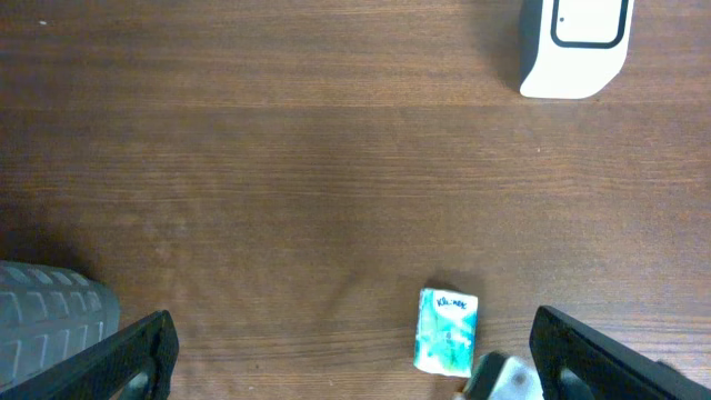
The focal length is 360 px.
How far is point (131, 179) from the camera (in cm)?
39.1
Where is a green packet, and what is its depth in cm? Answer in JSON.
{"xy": [448, 307], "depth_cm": 34.6}
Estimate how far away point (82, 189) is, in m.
0.39
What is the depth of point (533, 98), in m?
0.42
